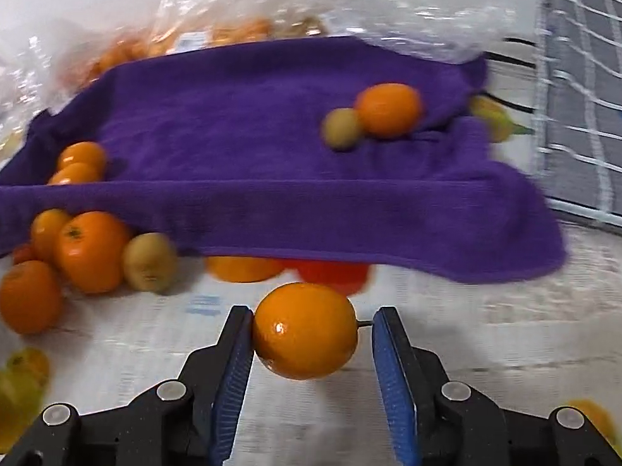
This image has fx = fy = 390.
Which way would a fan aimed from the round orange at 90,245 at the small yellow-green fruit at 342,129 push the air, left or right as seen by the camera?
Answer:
right
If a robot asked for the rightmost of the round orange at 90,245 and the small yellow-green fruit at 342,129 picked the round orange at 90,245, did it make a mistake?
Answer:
yes
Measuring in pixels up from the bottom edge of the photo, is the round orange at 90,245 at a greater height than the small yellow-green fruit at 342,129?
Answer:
no
